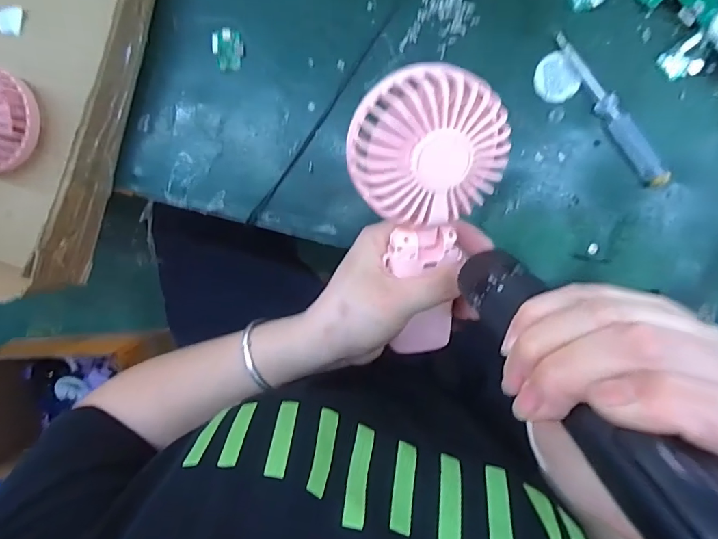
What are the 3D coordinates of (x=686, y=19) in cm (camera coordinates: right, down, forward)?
(23.0, -17.8, 35.8)

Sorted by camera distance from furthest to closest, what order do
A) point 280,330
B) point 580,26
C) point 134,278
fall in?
point 134,278
point 580,26
point 280,330

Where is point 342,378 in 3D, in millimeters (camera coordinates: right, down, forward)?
(-13, 78, 329)

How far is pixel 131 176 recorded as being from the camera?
0.387 metres

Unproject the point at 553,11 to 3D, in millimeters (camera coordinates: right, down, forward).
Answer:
(144, -194, 366)

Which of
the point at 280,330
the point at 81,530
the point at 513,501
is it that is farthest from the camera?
the point at 280,330

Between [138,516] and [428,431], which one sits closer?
[138,516]

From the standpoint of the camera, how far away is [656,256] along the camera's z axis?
1.237ft

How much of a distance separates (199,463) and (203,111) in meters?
0.279

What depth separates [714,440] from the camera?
0.141m

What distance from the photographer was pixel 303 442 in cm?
26.0

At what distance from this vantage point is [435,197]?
266mm

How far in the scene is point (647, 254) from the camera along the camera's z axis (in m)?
0.377

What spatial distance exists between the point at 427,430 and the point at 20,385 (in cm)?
101.4

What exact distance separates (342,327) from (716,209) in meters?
0.295

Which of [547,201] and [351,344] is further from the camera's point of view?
[547,201]

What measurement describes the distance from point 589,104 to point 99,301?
1088 mm

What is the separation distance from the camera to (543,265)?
1.232ft

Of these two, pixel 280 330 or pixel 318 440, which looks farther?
pixel 280 330

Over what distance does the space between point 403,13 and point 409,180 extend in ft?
0.631

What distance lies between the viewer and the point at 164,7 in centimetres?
37.4

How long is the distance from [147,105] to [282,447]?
0.309m

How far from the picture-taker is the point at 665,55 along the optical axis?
0.368m
